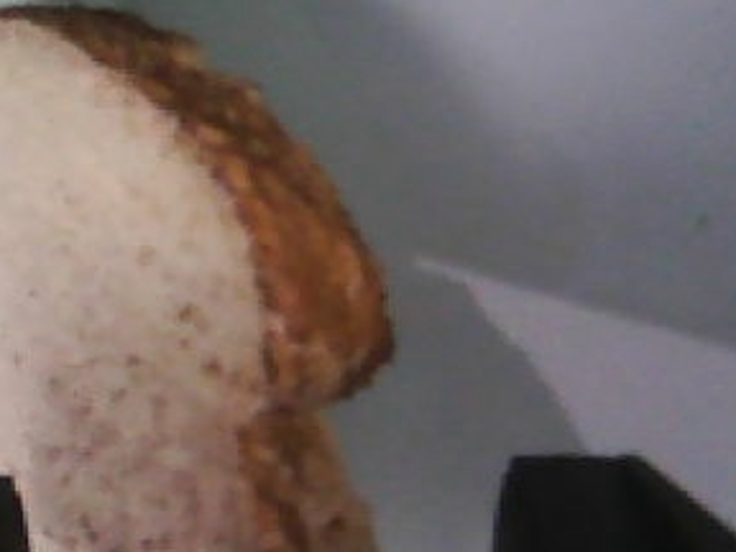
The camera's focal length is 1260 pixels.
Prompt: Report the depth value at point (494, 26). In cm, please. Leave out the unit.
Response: 14.4

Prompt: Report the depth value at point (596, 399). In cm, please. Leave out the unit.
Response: 13.9

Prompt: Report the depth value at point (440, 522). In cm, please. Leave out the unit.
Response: 15.0

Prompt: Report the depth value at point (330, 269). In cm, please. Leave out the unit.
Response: 12.4

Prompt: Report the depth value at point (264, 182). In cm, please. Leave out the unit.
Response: 12.4

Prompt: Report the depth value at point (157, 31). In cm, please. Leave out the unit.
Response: 14.6

